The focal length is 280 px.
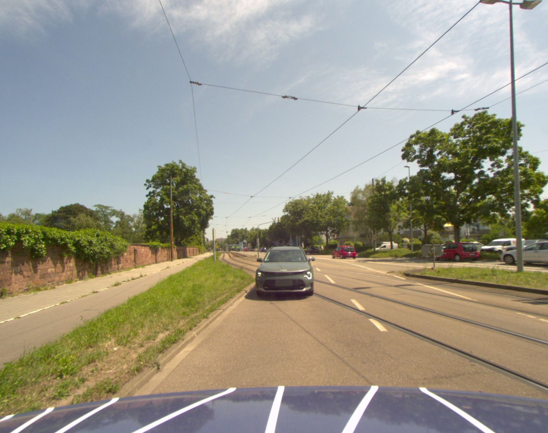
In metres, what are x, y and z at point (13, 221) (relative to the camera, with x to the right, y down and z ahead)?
(-67.31, 1.69, 73.82)

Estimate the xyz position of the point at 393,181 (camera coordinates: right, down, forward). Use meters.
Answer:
(14.91, -4.19, 34.53)

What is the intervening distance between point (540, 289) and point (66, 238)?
56.9 feet

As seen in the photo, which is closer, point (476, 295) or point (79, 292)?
point (476, 295)

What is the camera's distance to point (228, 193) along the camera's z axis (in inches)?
865

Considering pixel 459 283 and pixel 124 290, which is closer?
pixel 459 283

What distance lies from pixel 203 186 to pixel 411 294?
42.9m

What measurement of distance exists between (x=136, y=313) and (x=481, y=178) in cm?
2446

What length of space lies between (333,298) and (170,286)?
21.8ft

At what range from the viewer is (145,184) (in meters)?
46.8

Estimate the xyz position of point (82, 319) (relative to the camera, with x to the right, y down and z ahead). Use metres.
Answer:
(-4.64, 2.51, 6.60)

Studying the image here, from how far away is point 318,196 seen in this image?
56.5 meters

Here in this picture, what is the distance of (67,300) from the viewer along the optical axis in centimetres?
921

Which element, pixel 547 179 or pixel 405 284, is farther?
pixel 547 179

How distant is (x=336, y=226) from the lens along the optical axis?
5362 centimetres

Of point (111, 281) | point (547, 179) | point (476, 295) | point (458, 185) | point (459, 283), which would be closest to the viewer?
point (476, 295)

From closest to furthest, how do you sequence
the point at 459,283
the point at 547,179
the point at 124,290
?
the point at 459,283 < the point at 124,290 < the point at 547,179

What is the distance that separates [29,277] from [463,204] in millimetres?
31942

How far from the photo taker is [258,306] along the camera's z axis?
25.5ft

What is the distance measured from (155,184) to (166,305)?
43102 millimetres

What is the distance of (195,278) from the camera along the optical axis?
1320cm

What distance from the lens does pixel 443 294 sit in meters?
8.36

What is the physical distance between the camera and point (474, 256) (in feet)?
65.5
